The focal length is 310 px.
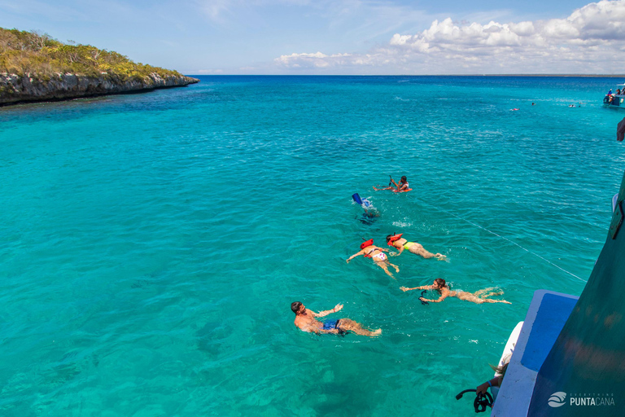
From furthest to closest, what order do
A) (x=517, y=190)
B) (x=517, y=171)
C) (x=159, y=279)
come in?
(x=517, y=171) → (x=517, y=190) → (x=159, y=279)

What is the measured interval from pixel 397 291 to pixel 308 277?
3173mm

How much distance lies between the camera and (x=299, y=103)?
66.9m

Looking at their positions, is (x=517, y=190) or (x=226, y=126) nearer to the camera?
(x=517, y=190)

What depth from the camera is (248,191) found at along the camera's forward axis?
19.1 meters

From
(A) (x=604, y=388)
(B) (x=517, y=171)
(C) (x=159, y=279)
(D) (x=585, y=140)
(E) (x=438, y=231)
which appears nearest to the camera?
(A) (x=604, y=388)

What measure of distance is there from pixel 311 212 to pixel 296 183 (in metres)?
4.57

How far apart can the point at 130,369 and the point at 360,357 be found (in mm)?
5991

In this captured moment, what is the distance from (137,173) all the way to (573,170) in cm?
3070

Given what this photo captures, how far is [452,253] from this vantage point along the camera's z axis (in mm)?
12273

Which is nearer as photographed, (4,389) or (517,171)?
(4,389)

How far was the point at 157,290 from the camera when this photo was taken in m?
10.8

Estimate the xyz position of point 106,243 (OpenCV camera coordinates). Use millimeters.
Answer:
(-8906, 1493, 13422)

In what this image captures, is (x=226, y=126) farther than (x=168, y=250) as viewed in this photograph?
Yes

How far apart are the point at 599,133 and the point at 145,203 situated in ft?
147

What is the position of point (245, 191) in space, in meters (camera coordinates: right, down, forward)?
(-4.12, -1.02, 19.09)

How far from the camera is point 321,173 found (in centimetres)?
2231

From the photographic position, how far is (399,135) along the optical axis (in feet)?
112

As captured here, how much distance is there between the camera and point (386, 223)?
14898 millimetres

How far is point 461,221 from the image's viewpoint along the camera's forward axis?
14883 mm

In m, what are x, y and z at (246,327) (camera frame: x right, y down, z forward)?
(-1.99, 3.56, 9.34)

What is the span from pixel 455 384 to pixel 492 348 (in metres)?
1.65

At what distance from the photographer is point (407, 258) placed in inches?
472
